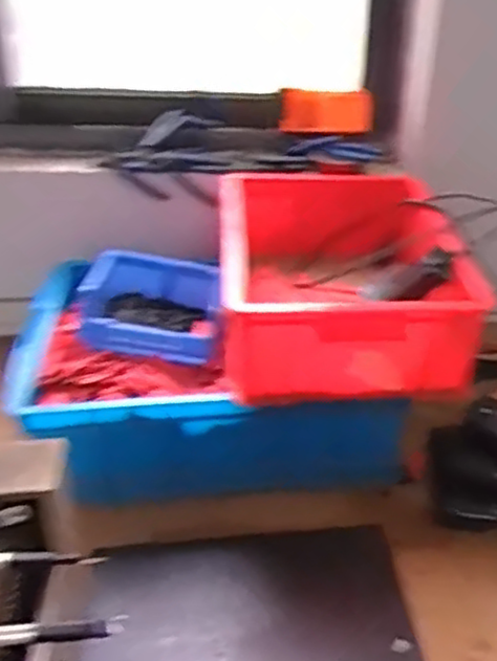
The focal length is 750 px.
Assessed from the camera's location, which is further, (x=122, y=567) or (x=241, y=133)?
(x=241, y=133)

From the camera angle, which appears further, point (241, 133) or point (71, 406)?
point (241, 133)

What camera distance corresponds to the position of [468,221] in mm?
942

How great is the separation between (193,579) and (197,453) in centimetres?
14.5

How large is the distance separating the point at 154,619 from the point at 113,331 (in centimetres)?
35.0

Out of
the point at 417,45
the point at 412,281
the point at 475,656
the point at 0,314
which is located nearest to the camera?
the point at 475,656

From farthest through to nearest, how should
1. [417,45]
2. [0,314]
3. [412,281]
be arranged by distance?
[0,314] → [417,45] → [412,281]

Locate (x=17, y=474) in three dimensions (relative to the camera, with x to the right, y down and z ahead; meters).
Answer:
(-0.207, 0.129, 0.723)

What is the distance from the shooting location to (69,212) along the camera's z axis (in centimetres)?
119.7

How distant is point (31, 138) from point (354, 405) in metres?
0.667

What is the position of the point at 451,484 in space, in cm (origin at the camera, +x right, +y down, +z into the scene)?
(26.5, 20.0, 95.7)

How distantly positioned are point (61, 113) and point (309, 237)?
42.5 centimetres

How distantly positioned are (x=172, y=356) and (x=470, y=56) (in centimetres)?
64.7

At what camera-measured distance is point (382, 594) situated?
2.775ft

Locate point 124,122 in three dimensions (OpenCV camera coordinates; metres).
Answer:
(-0.193, -0.332, 1.198)

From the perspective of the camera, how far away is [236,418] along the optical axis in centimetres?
90.9

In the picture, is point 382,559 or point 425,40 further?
point 425,40

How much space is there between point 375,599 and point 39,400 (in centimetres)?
45.0

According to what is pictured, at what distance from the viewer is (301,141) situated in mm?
1171

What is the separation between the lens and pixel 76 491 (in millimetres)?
946

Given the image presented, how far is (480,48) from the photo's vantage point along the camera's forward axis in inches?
43.24

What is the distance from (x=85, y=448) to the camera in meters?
0.911

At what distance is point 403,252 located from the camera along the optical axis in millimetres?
1020
